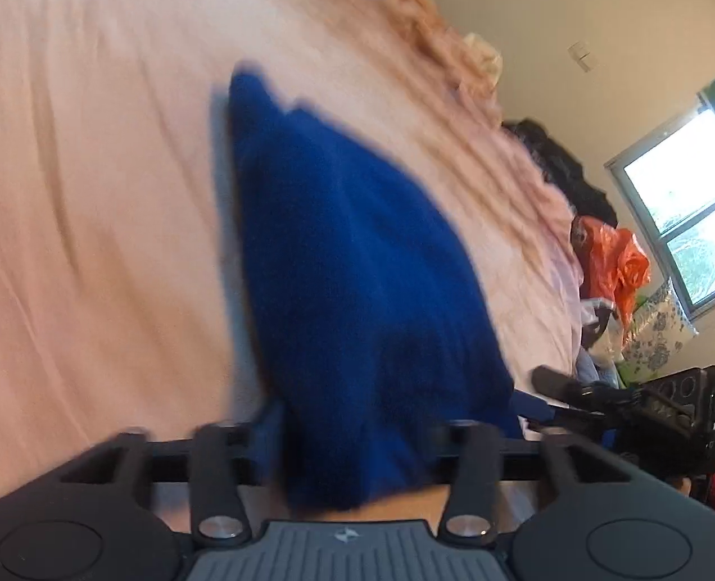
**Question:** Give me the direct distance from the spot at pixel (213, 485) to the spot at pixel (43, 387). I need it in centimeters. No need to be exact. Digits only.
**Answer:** 8

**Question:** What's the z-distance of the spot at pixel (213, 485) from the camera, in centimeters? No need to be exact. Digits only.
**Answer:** 7

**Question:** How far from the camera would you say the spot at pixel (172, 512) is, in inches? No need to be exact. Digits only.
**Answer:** 4

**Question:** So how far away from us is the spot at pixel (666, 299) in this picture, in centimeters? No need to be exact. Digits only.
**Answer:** 190

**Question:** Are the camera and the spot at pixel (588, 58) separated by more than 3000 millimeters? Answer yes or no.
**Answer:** no

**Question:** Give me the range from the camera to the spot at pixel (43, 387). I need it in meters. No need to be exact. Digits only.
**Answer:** 0.11

